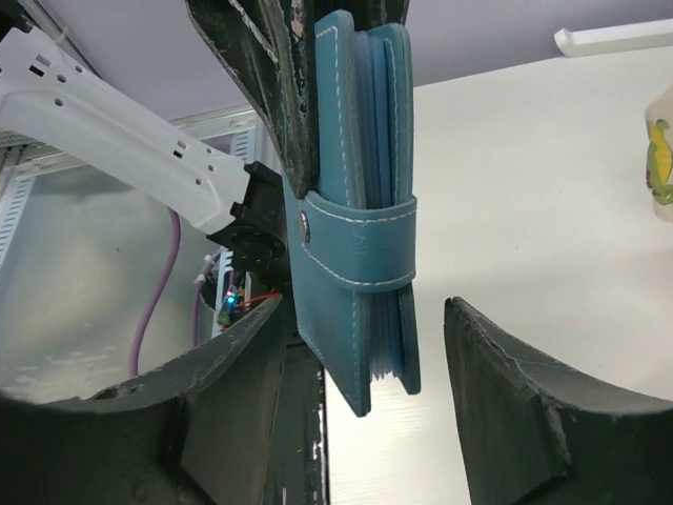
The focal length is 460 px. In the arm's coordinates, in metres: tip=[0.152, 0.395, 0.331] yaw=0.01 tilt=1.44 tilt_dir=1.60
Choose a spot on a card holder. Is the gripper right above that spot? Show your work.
Card holder: pixel (353, 218)
Spot straight below the gripper: (364, 305)
Gap right in the image ≈ 0.006 m (as if seen from straight overhead; perspective puts the point's pixel left of the landing spot)
Gap up in the image ≈ -0.001 m
Image right, in the arm's axes = (cos(yaw), sin(yaw)) = (cos(0.01), sin(0.01)) = (1.000, 0.010)
Image up, in the arm's axes = (-sin(yaw), cos(yaw)) = (-0.010, 1.000)
Move = gap right * image right + gap up * image up = 0.006 * (1.000, 0.010) + (-0.001) * (-0.010, 1.000) = (0.006, -0.001) m
Target = tip + move = (0.152, 0.395) + (0.006, -0.001) = (0.158, 0.394) m
Length of the move = sqrt(0.006^2 + (-0.001)^2) = 0.006 m
Lined up (within 0.02 m)? 0.006 < 0.02, so yes
